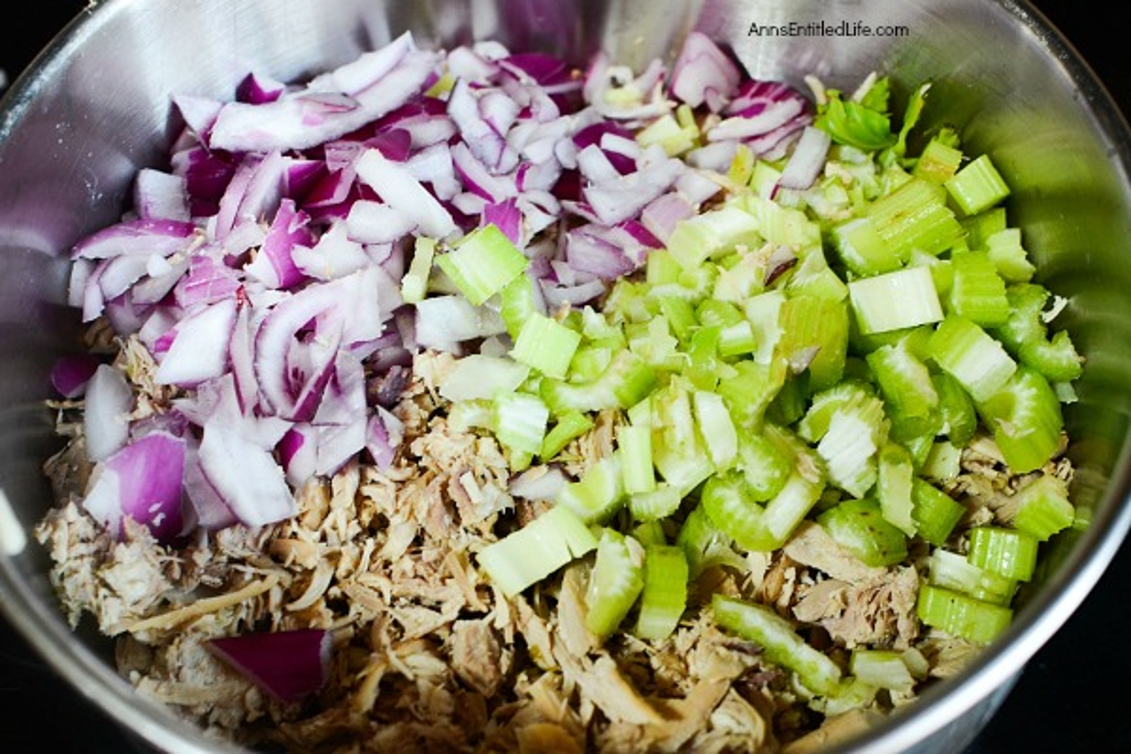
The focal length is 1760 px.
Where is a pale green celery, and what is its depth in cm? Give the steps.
Position in the image: (779, 641)
Opposite edges: (713, 596), (841, 688)
Apparent size = sqrt((841 - 713)^2 + (688 - 596)^2) = 158 px
Real size ≈ 2.8 cm
Distance = focal length * real size / apparent size = 1760 * 2.8 / 158 = 31.2 cm
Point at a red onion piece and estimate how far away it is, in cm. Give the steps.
Position in the image: (279, 660)
Opposite edges: (206, 645), (328, 666)
Apparent size = sqrt((328 - 206)^2 + (666 - 645)^2) = 124 px
Real size ≈ 2.2 cm
Distance = focal length * real size / apparent size = 1760 * 2.2 / 124 = 31.2 cm
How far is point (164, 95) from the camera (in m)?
0.37
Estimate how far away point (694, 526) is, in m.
0.33
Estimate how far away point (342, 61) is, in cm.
39.0
